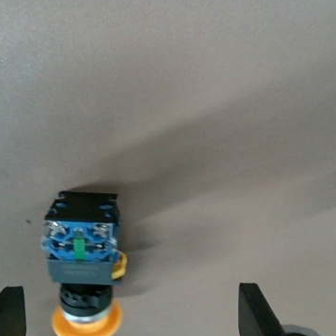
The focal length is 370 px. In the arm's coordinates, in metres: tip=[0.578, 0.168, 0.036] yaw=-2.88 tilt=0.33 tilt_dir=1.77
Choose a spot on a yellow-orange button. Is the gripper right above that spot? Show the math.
Yellow-orange button: at (82, 265)
Spot straight below the gripper: (140, 231)
Offset right in the picture ~ -0.027 m
Offset up in the picture ~ -0.001 m
Picture right, in the arm's axes = (cos(yaw), sin(yaw)) = (cos(-2.88), sin(-2.88)) = (-0.966, -0.259)
Picture up, in the arm's axes = (-sin(yaw), cos(yaw)) = (0.259, -0.966)
Move = offset right * picture right + offset up * picture up = -0.027 * (-0.966, -0.259) + (-0.001) * (0.259, -0.966) = (0.026, 0.008) m
Goal = tip + move = (0.578, 0.168) + (0.026, 0.008) = (0.604, 0.176) m
Distance to move = sqrt(0.026**2 + 0.008**2) = 0.027 m
Lined up (within 0.02 m)? 0.027 >= 0.02, so no
